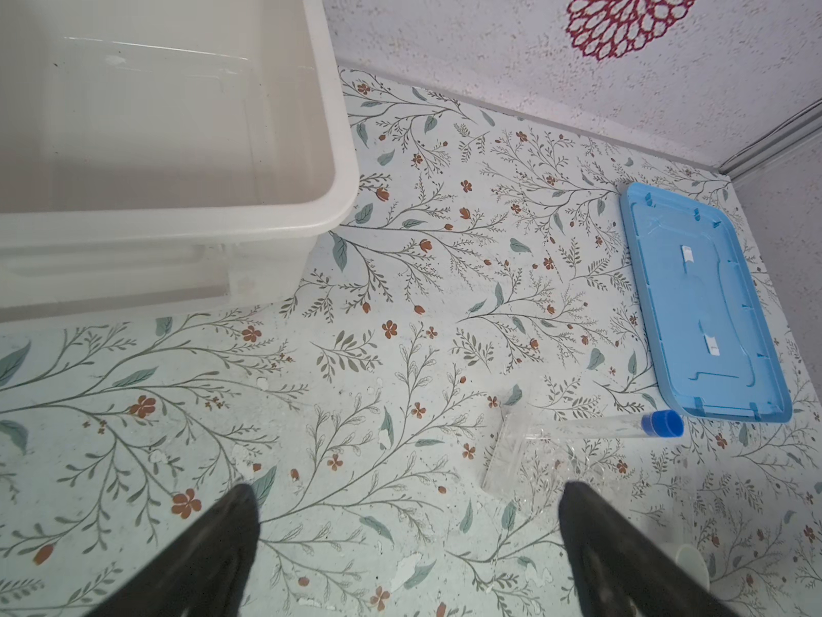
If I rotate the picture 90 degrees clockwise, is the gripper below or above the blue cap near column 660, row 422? above
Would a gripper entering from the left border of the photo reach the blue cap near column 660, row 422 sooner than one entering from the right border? no
